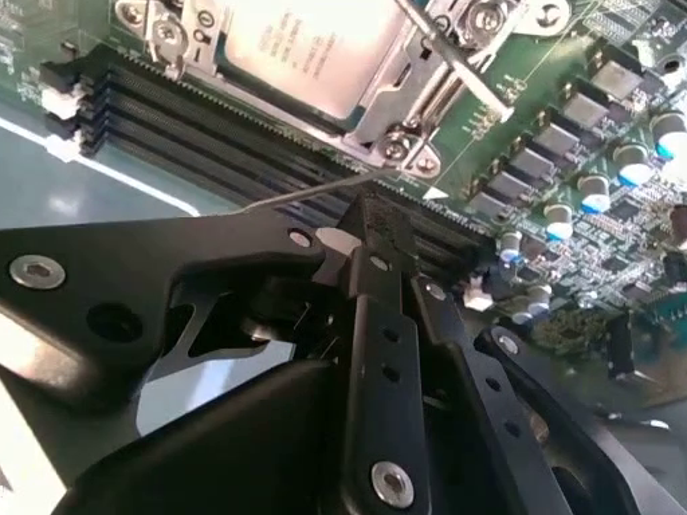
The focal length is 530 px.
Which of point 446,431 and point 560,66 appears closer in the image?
point 446,431

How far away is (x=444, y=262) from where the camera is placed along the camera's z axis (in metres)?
0.192

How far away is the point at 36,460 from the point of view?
0.203 ft

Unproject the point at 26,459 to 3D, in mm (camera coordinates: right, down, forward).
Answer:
(-37, 24, 63)

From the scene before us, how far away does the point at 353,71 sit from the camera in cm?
13.6

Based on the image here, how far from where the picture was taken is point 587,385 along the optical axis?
0.216 metres

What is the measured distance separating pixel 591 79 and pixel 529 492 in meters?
0.096

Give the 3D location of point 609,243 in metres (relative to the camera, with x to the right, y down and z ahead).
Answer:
(0.087, -0.005, 0.170)

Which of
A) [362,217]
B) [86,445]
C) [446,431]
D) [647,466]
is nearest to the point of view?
[86,445]

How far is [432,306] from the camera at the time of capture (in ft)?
0.393

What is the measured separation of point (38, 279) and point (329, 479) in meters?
0.045

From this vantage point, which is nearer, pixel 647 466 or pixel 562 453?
pixel 562 453

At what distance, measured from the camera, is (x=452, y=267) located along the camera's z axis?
0.629ft

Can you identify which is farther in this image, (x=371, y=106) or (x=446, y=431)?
(x=371, y=106)

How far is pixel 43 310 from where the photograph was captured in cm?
6.6

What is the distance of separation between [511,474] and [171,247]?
0.206ft

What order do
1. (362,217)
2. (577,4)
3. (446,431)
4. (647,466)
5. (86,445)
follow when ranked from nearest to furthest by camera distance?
(86,445) < (446,431) < (577,4) < (362,217) < (647,466)

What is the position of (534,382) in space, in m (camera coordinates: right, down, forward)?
(0.040, 0.026, 0.111)

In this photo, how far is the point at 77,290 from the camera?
0.234ft

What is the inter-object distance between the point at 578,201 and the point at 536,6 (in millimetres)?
65

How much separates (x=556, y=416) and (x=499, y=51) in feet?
0.281

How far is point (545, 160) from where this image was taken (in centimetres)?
14.3

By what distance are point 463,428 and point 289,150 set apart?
112mm
